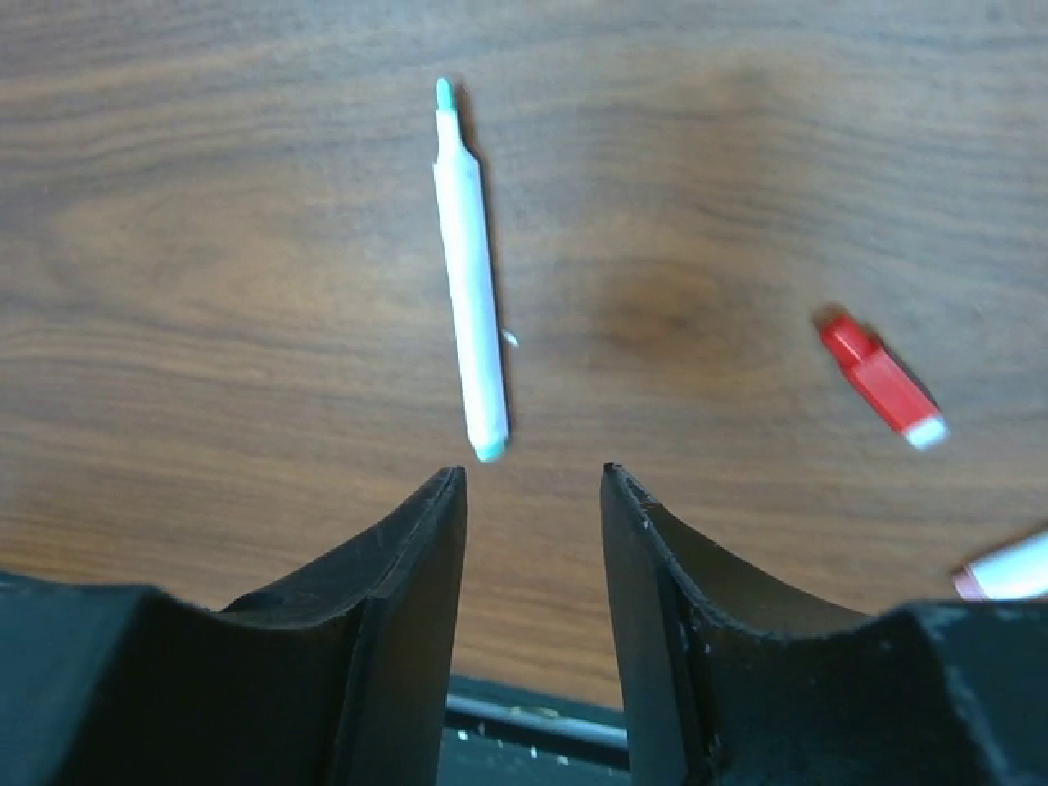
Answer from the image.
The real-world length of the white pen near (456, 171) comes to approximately 0.11 metres.
